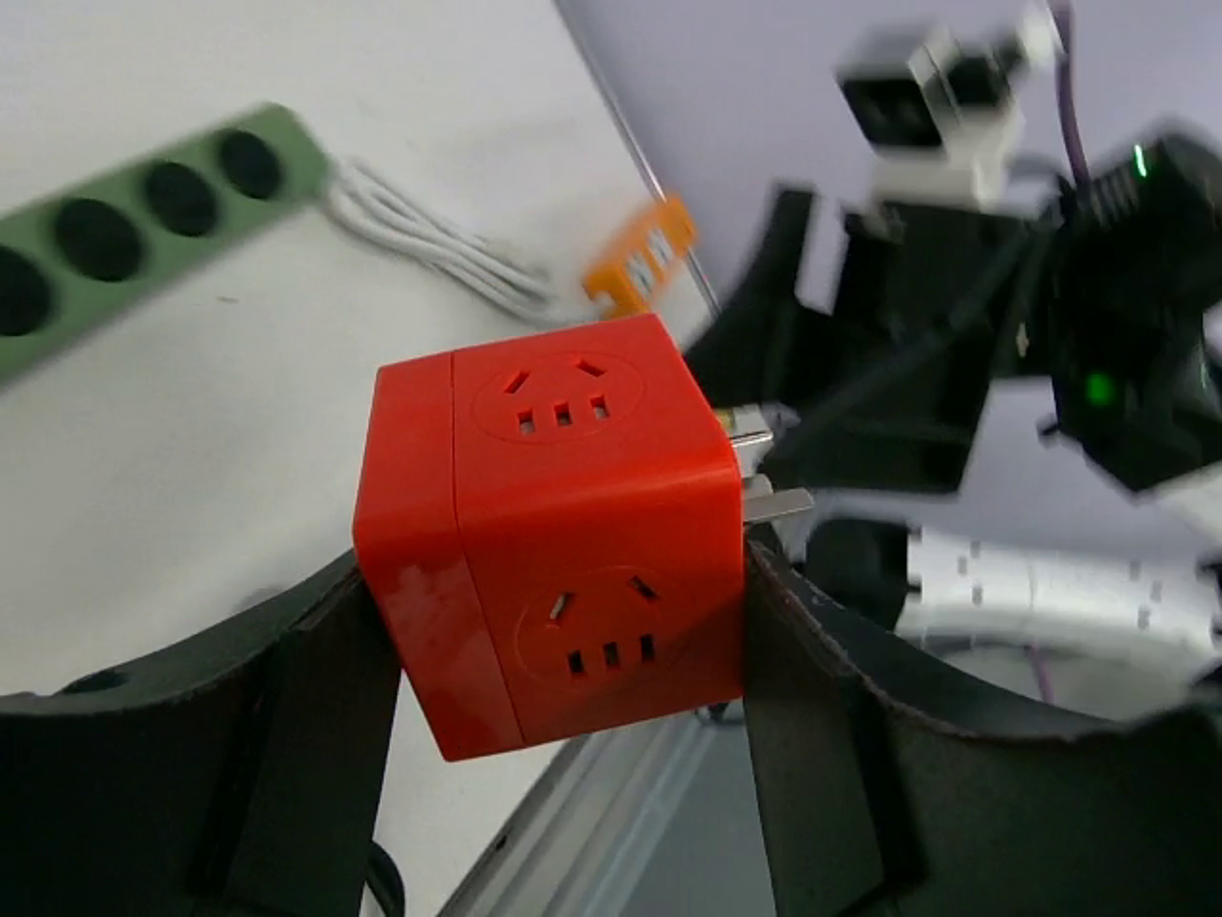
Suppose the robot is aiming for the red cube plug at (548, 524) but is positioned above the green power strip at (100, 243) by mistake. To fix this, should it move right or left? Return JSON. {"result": "right"}
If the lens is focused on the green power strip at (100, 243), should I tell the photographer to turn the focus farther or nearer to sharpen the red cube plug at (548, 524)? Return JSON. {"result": "nearer"}
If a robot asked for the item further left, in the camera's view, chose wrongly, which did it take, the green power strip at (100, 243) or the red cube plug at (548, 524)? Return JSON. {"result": "the red cube plug"}
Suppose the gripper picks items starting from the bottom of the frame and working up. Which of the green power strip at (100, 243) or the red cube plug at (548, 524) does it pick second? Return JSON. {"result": "the green power strip"}
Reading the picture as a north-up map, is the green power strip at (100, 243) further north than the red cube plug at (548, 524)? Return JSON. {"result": "yes"}
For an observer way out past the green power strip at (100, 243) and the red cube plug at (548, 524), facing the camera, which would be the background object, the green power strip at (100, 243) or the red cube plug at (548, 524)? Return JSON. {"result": "the red cube plug"}
